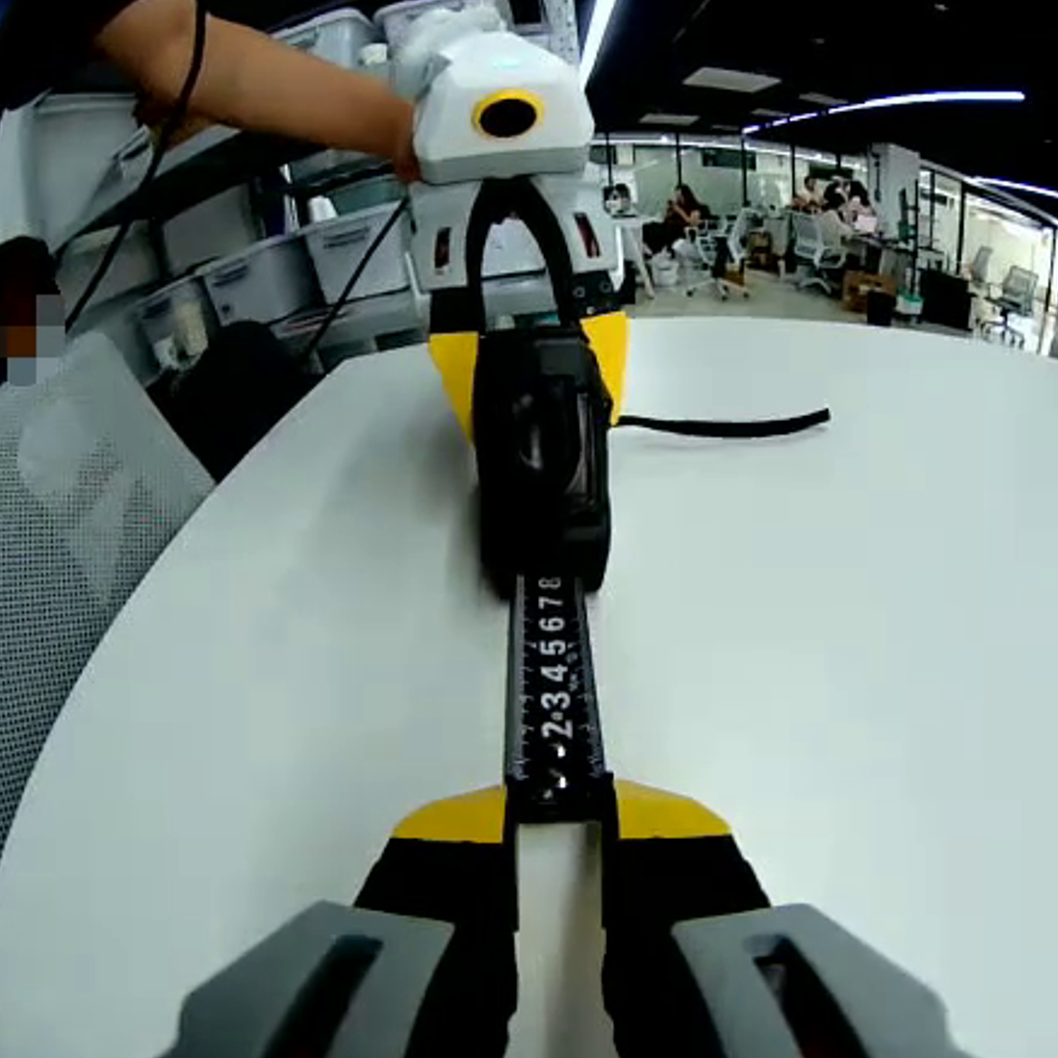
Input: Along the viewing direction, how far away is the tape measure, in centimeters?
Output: 12.5
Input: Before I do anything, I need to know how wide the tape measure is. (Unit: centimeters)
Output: 2.5
